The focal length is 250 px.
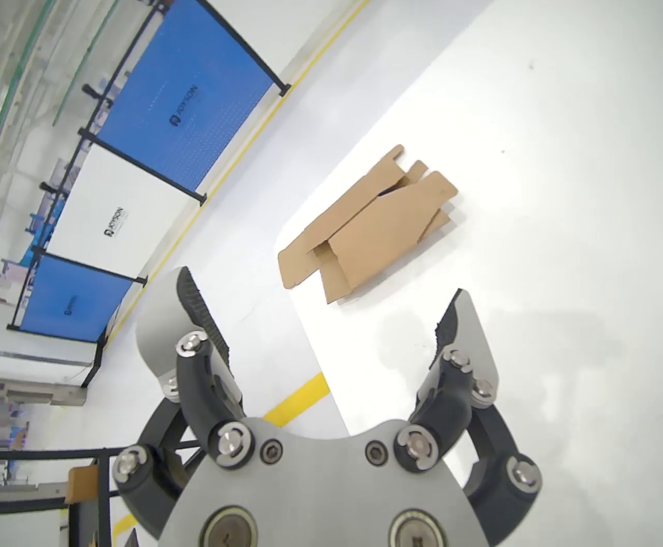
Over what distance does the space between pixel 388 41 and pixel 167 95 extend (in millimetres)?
1751

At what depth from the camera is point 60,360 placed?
270.9 cm

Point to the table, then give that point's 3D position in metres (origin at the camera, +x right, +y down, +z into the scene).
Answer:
(544,207), at (0.182, -0.060, 0.194)

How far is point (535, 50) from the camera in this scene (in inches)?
9.27

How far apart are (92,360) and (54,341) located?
0.478 m

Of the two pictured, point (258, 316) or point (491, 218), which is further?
point (258, 316)

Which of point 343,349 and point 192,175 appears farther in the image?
point 192,175

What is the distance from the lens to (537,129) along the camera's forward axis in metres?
0.214

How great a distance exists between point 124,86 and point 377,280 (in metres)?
2.683

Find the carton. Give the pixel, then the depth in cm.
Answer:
(372, 222), 27.3 cm

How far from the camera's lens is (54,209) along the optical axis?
2.118 meters

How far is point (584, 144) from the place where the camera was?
7.39 inches

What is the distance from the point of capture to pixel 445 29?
1208mm

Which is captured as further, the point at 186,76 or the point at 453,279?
the point at 186,76

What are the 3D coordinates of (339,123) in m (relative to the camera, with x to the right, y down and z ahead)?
(0.101, -0.963, 1.491)

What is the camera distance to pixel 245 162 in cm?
216.8

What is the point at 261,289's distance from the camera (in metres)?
1.410

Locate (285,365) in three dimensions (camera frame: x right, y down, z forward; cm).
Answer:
(-17.0, 38.8, 112.4)

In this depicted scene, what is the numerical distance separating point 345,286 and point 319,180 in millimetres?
1280
